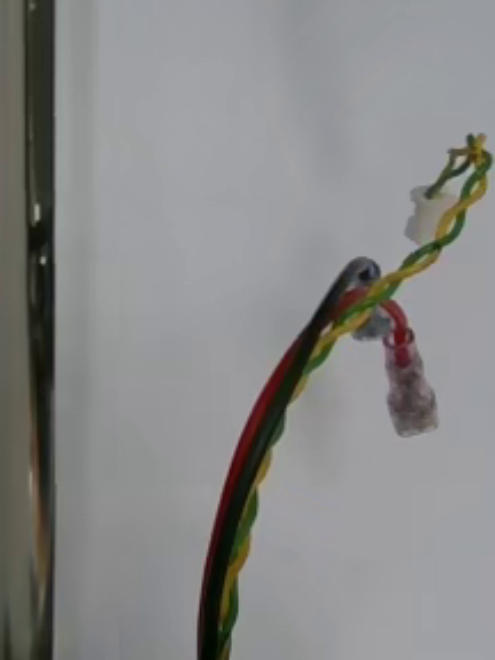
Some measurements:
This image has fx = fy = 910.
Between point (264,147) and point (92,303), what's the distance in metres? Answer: 0.052
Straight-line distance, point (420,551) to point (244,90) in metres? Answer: 0.113
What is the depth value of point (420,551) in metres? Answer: 0.216
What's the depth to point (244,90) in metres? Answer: 0.189
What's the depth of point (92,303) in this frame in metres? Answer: 0.204
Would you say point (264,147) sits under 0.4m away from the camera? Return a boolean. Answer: true
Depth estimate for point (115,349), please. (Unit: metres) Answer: 0.207
